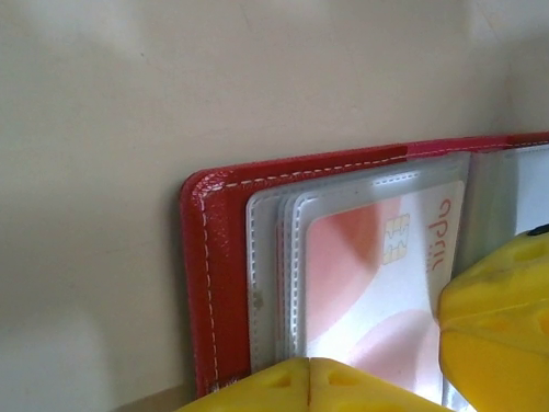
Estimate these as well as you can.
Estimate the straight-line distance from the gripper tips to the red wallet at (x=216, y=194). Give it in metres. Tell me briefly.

The red wallet at (x=216, y=194) is located 0.047 m from the end effector's fingertips.

